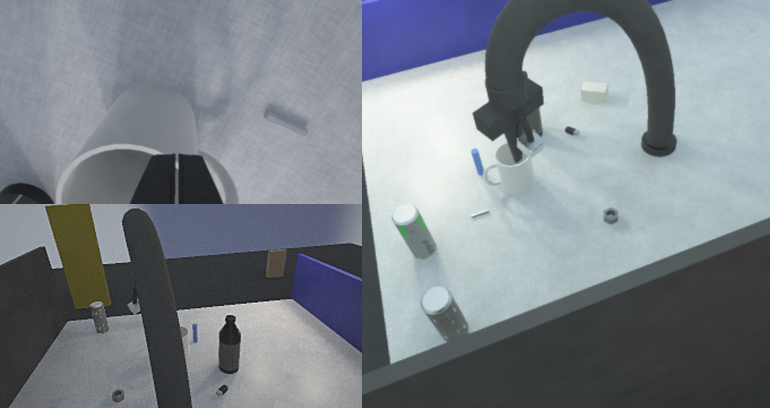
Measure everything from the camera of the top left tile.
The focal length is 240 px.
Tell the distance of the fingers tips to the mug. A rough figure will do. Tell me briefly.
Something like 15 centimeters.
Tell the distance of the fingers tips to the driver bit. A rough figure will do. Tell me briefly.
Something like 17 centimeters.
